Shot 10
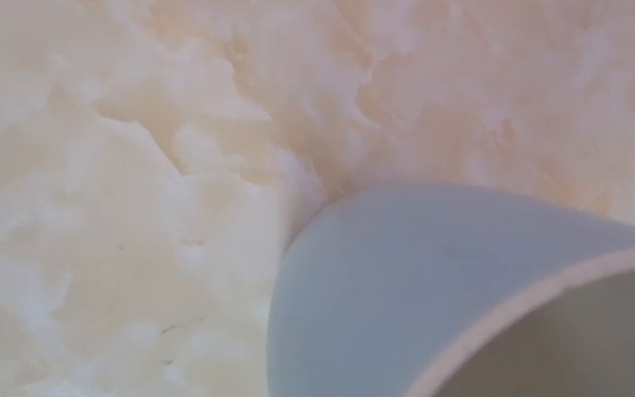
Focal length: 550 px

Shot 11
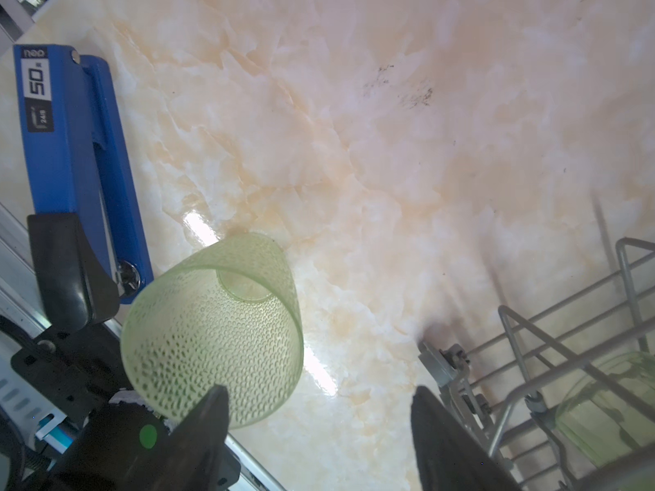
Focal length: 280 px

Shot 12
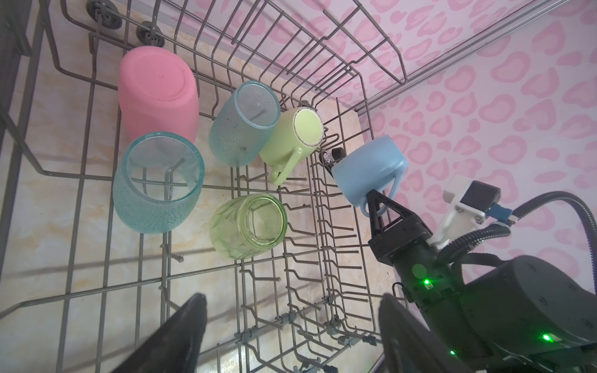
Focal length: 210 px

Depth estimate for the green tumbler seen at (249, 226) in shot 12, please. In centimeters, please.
23.3 centimeters
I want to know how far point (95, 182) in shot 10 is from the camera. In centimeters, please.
14.8 centimeters
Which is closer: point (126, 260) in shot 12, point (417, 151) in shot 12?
point (126, 260) in shot 12
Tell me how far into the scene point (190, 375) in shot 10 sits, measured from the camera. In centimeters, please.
16.3 centimeters
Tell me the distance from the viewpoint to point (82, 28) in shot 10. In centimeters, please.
14.1 centimeters
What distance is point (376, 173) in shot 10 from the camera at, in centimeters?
16.6 centimeters
